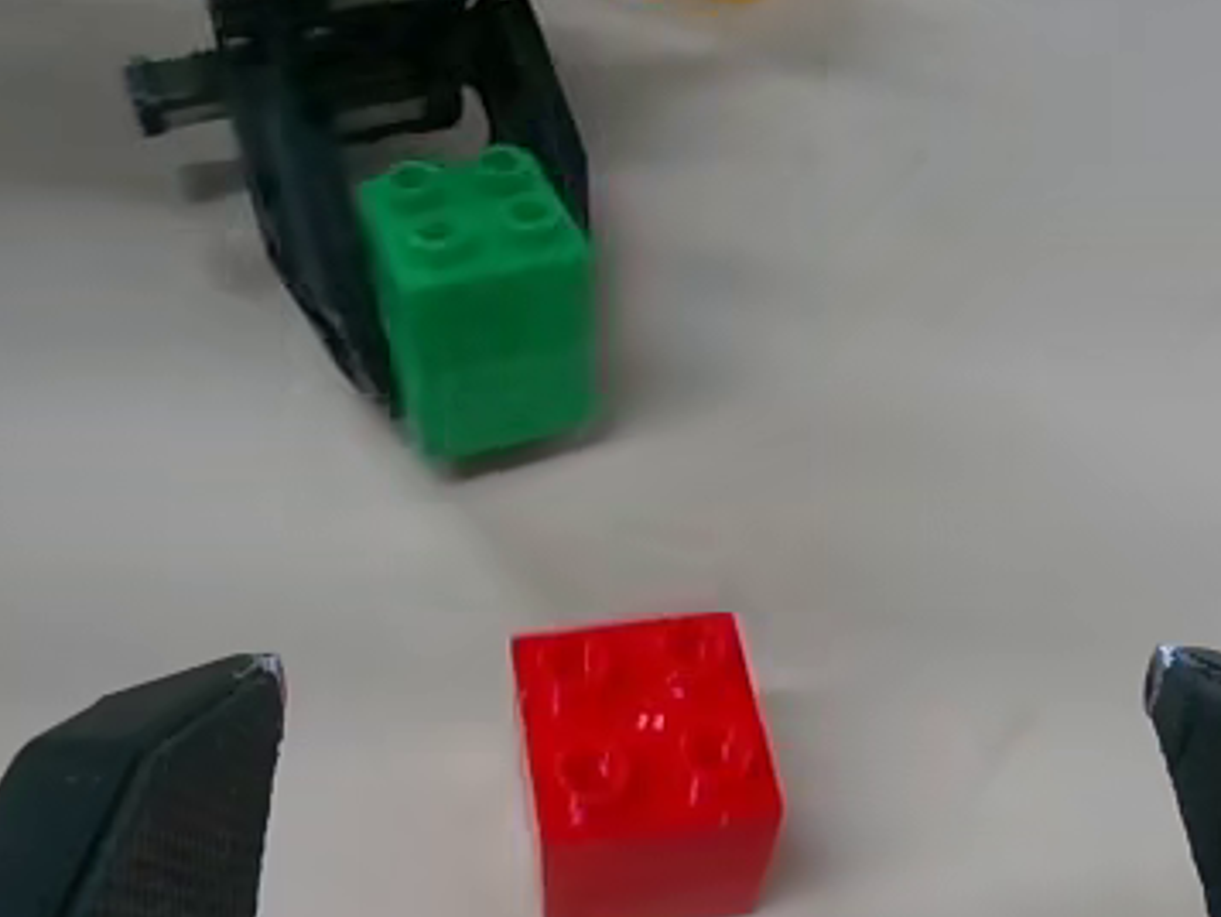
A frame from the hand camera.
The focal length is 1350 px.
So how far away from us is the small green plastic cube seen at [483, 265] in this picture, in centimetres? roughly 18.9 cm
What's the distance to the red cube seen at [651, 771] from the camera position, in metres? roughly 0.149 m
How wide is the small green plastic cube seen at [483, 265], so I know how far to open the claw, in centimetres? roughly 3.1 cm
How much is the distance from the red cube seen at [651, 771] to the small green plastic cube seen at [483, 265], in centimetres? roughly 7.9 cm
